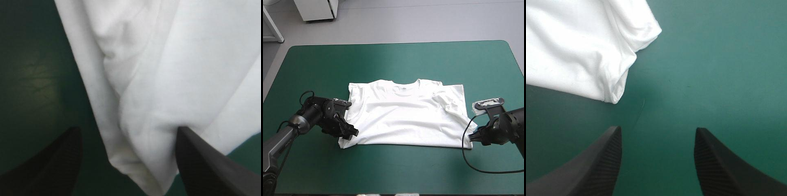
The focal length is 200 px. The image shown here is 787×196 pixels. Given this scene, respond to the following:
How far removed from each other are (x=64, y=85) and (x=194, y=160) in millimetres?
87

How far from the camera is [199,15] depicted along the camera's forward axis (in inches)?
4.38

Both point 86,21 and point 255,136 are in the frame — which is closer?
point 86,21

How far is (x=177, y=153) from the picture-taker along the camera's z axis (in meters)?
0.117

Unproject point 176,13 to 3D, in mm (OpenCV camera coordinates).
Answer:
(26, -40, 109)

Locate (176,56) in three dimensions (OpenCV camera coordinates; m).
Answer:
(0.027, -0.018, 0.114)

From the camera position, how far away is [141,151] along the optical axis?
0.118 meters

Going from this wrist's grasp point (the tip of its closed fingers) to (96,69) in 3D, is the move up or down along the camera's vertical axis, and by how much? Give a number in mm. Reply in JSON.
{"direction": "up", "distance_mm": 42}

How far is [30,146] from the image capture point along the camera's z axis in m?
0.141

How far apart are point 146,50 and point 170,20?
20 mm

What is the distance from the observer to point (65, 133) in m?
0.105

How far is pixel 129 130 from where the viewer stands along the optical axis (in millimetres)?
114

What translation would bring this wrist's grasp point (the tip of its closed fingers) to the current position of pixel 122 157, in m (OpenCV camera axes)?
(-0.006, 0.016, 0.018)

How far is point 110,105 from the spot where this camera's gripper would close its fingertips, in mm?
25

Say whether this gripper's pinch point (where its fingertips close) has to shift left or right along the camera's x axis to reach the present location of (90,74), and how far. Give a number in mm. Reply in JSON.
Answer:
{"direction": "left", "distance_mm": 25}

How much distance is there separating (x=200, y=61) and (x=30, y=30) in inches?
3.93

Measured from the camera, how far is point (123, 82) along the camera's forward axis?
10.6cm

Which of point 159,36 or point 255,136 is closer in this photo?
point 159,36

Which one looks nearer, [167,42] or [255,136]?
[167,42]

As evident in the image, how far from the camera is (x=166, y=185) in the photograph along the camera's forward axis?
0.435 ft

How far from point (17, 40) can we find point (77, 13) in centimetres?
4.1

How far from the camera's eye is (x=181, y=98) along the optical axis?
11.6cm

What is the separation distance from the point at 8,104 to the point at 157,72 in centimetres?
9.8

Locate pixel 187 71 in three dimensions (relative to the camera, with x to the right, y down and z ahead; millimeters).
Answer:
(33, -10, 115)
